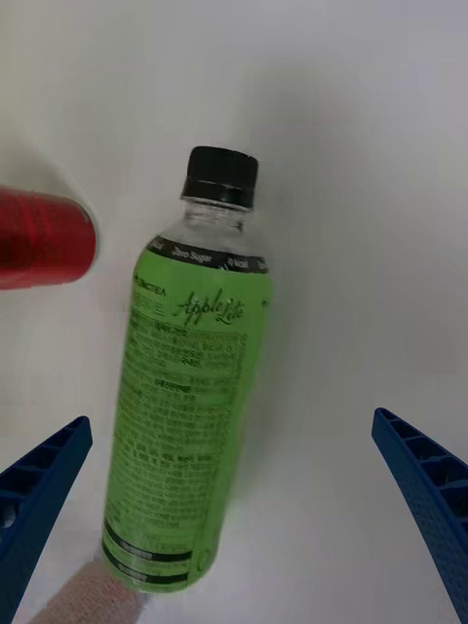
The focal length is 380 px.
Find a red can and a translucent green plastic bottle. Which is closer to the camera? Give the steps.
Red can: pixel (44, 238), depth ≈ 19.3 cm
Translucent green plastic bottle: pixel (190, 409), depth ≈ 15.8 cm
Comparison: 15.8 < 19.3
Closer: translucent green plastic bottle
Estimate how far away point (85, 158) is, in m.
0.23
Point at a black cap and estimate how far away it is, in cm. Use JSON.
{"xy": [223, 175], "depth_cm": 15.6}
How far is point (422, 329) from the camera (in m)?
0.18
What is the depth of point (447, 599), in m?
0.19
